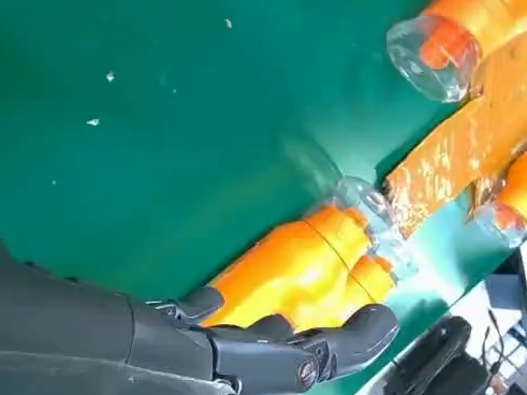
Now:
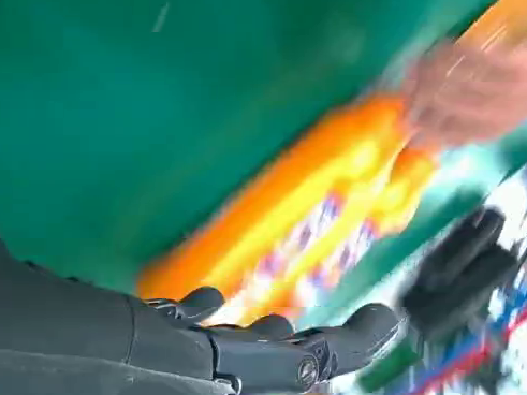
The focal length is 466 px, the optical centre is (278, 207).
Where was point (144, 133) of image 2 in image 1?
[76, 237]
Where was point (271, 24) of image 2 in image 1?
[220, 129]
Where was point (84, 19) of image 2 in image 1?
[11, 115]
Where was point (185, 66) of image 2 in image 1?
[125, 167]
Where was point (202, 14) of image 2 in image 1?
[146, 116]
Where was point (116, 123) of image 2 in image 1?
[43, 226]
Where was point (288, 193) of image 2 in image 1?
[236, 306]
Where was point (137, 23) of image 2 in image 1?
[73, 121]
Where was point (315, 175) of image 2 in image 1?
[265, 286]
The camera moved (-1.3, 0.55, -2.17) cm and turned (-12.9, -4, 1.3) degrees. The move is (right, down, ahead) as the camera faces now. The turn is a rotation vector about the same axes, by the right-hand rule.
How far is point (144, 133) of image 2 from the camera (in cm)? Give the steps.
Match in image 1: (76, 237)
Lens distortion: small
Corrected for the turn = (76, 237) rotated by (12.9, 4, -1.3) degrees = (111, 136)
Parallax in x = 111 − 144 = -33 px
Pixels from centre = 111 − 278 = -167 px
Depth = (focal length × move right − pixels from centre × move ahead) / parallax = (466 × (-1.3) − (-167) × (-2.17)) / (-33) = (-605.8 − 362.39) / (-33) = -968.19 / (-33) = 29.3 cm
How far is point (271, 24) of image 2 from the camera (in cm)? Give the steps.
Match in image 1: (220, 129)
Lens distortion: small
Corrected for the turn = (220, 129) rotated by (12.9, 4, -1.3) degrees = (247, 17)
Parallax in x = 247 − 271 = -24 px
Pixels from centre = 247 − 278 = -31 px
Depth = (focal length × move right − pixels from centre × move ahead) / parallax = (466 × (-1.3) − (-31) × (-2.17)) / (-24) = (-605.8 − 67.27) / (-24) = -673.07 / (-24) = 28.0 cm
